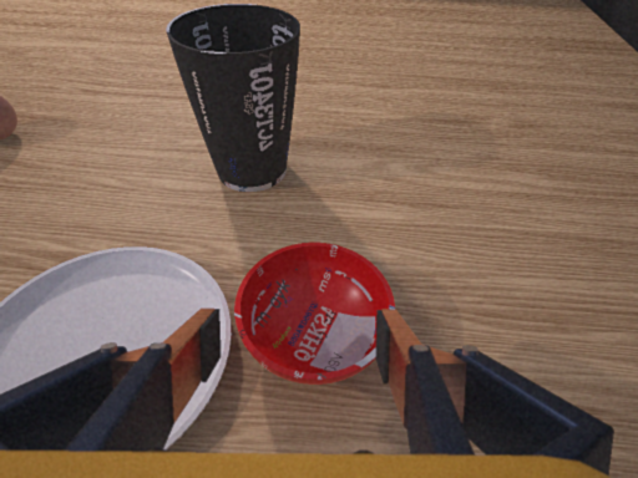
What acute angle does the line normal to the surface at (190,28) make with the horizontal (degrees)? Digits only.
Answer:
4
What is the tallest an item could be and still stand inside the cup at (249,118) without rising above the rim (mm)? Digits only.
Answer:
103
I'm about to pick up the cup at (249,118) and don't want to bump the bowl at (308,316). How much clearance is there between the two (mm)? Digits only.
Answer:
80
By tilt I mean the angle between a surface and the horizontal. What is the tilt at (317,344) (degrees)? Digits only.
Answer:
0
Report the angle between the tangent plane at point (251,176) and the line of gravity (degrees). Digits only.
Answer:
8
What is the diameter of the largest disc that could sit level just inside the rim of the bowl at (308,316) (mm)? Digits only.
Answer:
76
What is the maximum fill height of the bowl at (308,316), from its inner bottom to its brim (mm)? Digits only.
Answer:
27
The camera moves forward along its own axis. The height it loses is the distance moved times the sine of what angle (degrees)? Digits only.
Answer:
48
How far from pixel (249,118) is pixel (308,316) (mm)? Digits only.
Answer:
127
